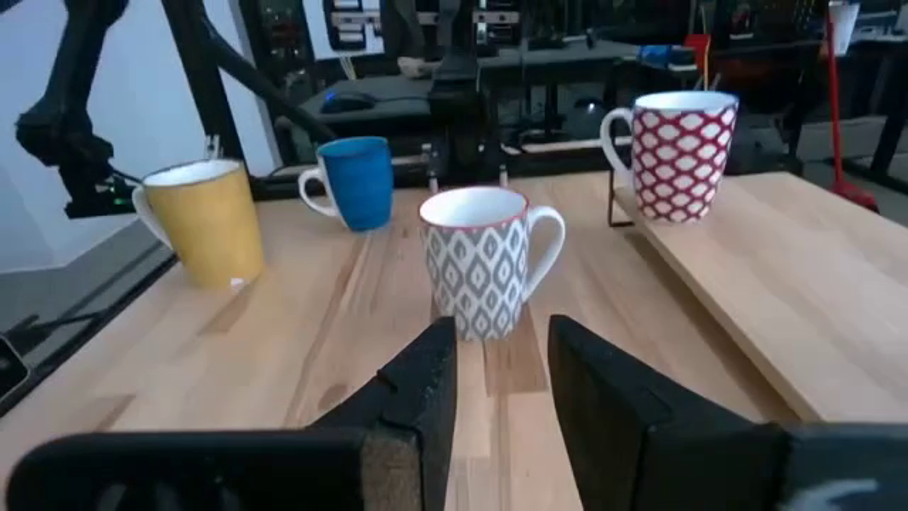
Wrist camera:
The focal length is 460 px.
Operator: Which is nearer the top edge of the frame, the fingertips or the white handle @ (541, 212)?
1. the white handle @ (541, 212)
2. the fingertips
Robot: 1
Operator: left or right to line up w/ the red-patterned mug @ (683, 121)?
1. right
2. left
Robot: 1
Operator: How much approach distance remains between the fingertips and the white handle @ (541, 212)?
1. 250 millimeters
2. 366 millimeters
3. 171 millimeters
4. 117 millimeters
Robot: 1
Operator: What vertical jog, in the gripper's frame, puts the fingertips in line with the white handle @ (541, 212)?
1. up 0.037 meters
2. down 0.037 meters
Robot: 2
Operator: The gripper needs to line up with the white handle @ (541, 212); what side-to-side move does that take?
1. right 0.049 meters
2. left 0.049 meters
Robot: 1
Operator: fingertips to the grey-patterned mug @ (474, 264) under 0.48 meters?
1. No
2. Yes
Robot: 2
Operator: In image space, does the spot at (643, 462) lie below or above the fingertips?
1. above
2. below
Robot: 2
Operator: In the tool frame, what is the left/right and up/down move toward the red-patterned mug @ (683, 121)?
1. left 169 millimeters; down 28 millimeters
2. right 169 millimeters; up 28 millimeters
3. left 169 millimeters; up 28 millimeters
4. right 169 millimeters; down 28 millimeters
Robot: 2
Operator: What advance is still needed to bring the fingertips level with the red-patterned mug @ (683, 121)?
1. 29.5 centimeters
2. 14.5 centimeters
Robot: 1
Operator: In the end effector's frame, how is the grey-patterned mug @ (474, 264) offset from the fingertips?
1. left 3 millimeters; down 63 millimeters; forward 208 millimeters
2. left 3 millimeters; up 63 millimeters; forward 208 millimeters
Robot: 1
